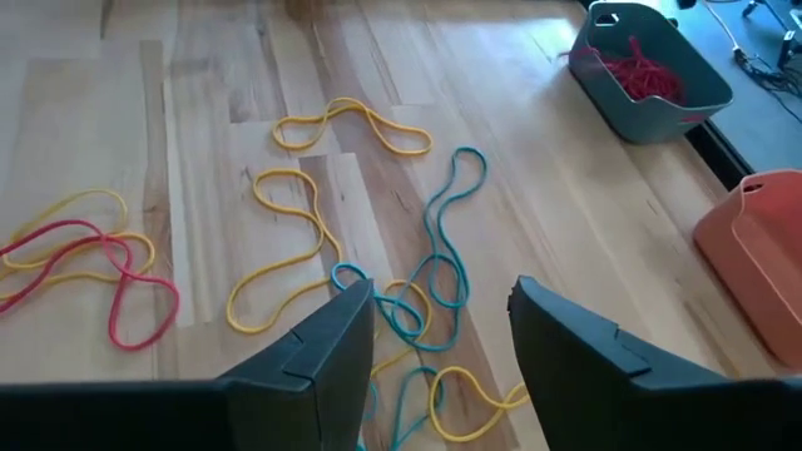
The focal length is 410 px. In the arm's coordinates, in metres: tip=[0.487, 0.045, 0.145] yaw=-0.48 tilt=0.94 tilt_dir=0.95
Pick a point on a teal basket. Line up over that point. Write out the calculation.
Teal basket: pixel (649, 120)
Going straight down, the gripper lands at: (376, 394)
Gap right in the image: about 0.239 m
Gap up in the image: about 0.241 m
Image right, in the arm's axes = (cos(yaw), sin(yaw)) = (cos(-0.48), sin(-0.48)) = (0.887, -0.462)
Image up, in the arm's axes = (-sin(yaw), cos(yaw)) = (0.462, 0.887)
Move = gap right * image right + gap up * image up = 0.239 * (0.887, -0.462) + 0.241 * (0.462, 0.887) = (0.323, 0.103) m
Target = tip + move = (0.487, 0.045) + (0.323, 0.103) = (0.810, 0.148) m
Length of the move = sqrt(0.323^2 + 0.103^2) = 0.339 m
Already lined up (within 0.02 m)? 0.339 >= 0.02, so no
